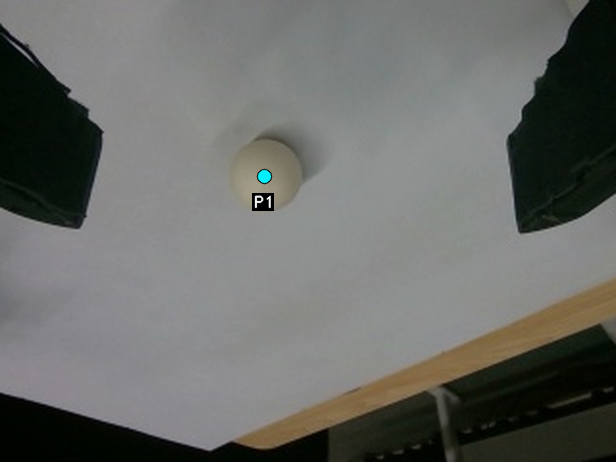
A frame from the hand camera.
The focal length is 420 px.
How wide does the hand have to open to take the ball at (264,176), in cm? Maybe 4.0 centimetres.
